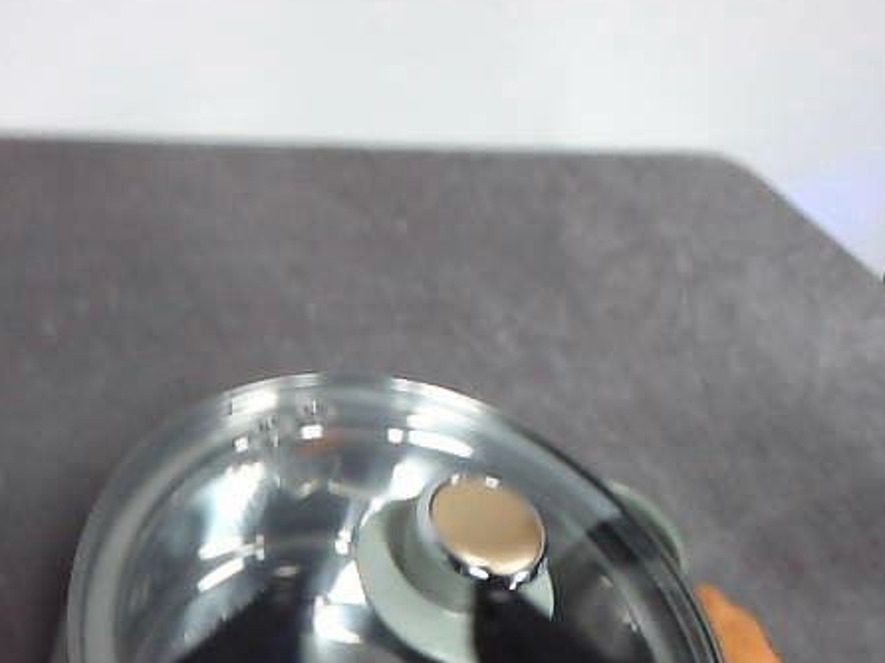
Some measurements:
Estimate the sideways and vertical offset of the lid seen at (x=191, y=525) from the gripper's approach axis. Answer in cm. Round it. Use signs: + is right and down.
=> -8, 9
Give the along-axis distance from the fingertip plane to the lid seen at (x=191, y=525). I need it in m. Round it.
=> 0.19
